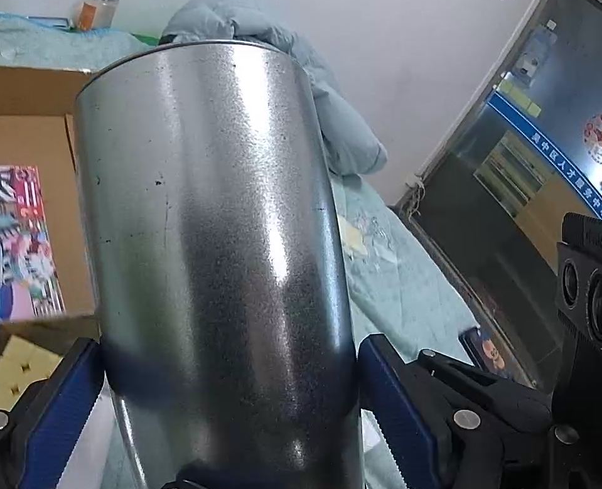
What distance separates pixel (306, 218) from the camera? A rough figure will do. 0.11m
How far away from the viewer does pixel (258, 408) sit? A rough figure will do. 0.10m
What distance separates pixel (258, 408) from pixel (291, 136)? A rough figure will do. 0.08m
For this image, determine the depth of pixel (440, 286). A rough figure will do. 0.69m
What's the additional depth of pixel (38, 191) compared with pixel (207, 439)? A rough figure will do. 0.21m
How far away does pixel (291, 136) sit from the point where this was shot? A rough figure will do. 0.11m
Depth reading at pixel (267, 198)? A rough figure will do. 0.10m
